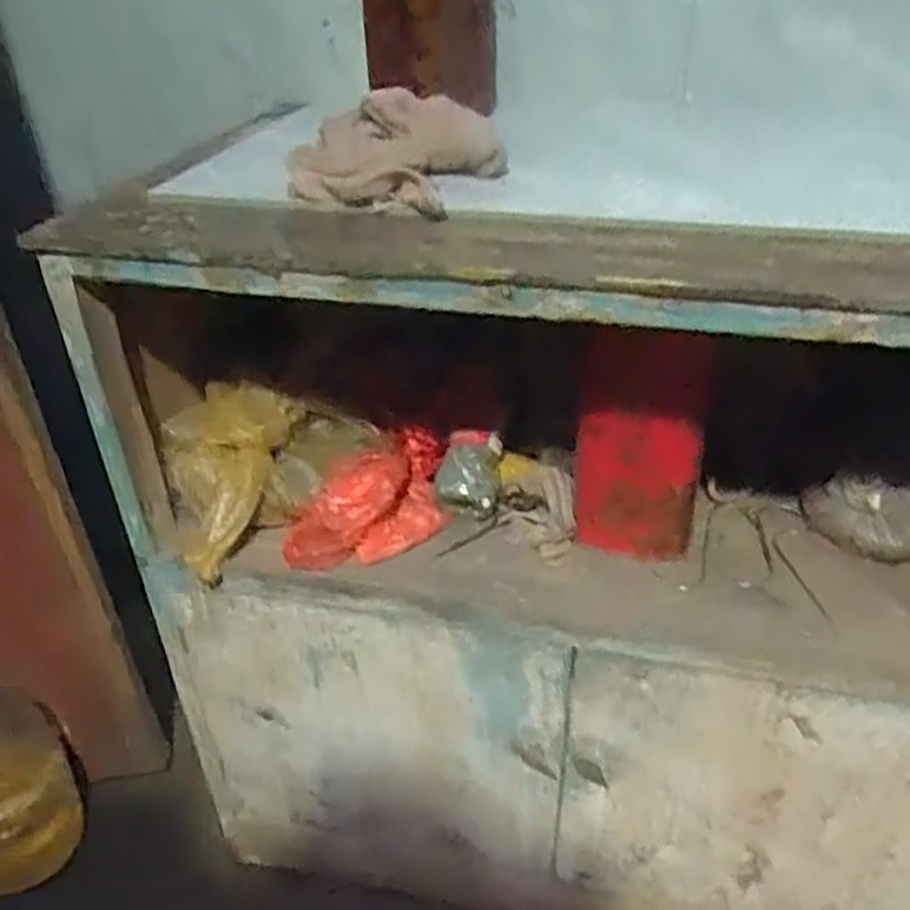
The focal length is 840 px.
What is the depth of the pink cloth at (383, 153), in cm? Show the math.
Edges: (291, 150), (506, 171)
Physical span ~ 18.6 cm
Apparent span = sqrt((506 - 291)**2 + (171 - 150)**2) = 216 px
Depth = focal length * physical span / apparent span = 840 * 18.6 / 216 = 72.3 cm
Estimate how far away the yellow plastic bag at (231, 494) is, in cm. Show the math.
Edges: (287, 395), (197, 579)
Physical span ~ 20.8 cm
Apparent span = sqrt((287 - 197)**2 + (579 - 395)**2) = 205 px
Depth = focal length * physical span / apparent span = 840 * 20.8 / 205 = 85.2 cm
